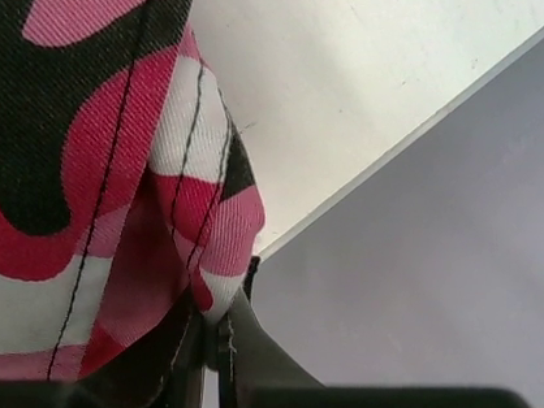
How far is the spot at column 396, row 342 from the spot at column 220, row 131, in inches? approximately 5.7 in
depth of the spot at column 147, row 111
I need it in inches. approximately 3.5 in
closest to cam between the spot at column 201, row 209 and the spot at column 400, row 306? the spot at column 201, row 209
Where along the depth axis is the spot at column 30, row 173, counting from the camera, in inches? approximately 3.3 in
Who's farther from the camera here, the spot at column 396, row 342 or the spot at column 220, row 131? the spot at column 396, row 342
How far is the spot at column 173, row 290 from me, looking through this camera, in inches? approximately 5.1 in
